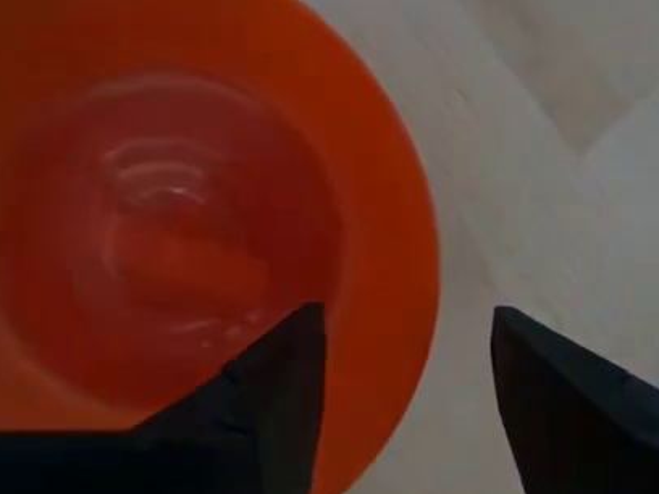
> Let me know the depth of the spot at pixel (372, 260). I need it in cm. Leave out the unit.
14.0
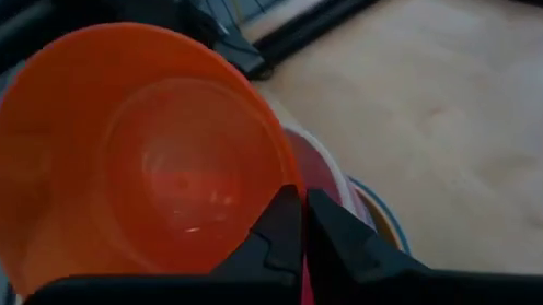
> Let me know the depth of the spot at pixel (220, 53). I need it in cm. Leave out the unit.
54.2
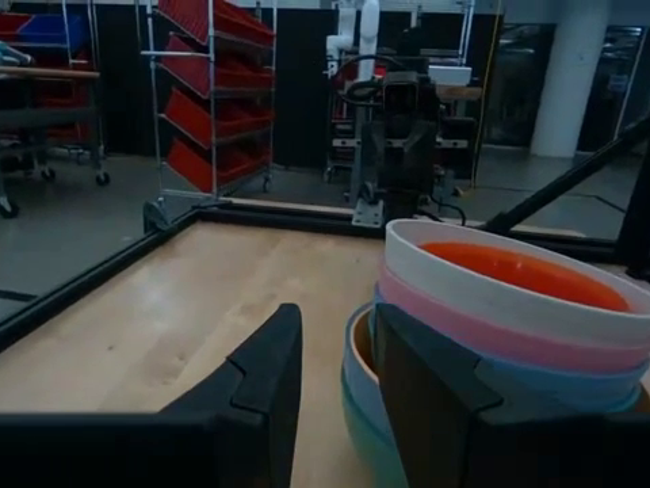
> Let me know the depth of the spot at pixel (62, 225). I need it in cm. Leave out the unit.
285.5
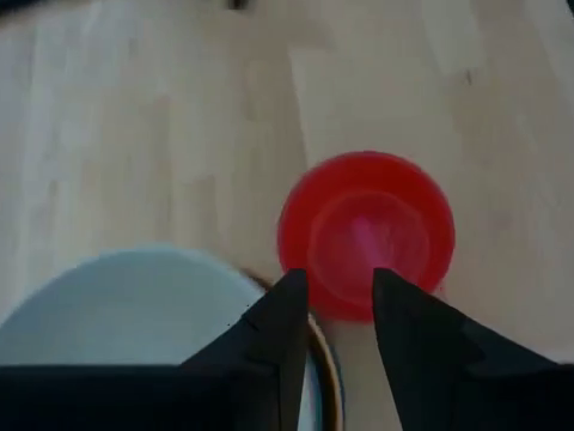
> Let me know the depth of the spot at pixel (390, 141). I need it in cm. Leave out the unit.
32.7
